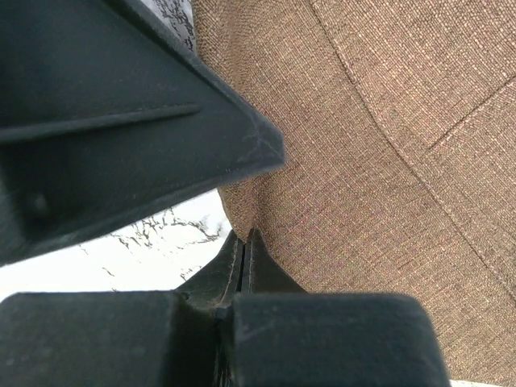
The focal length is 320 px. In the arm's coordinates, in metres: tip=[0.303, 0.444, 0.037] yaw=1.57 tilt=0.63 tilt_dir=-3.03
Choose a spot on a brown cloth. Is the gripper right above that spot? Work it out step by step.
Brown cloth: pixel (389, 96)
Where the gripper would land: (251, 225)
Offset right in the image ~ 0.065 m
Offset up in the image ~ 0.063 m
Image right, in the arm's axes = (cos(yaw), sin(yaw)) = (cos(1.57), sin(1.57)) = (0.001, 1.000)
Image up, in the arm's axes = (-sin(yaw), cos(yaw)) = (-1.000, 0.001)
Move = offset right * image right + offset up * image up = 0.065 * (0.001, 1.000) + 0.063 * (-1.000, 0.001) = (-0.063, 0.065) m
Goal = tip + move = (0.303, 0.444) + (-0.063, 0.065) = (0.240, 0.509) m
Length of the move = sqrt((-0.063)**2 + 0.065**2) = 0.091 m
Lined up (within 0.02 m)? 0.091 >= 0.02, so no
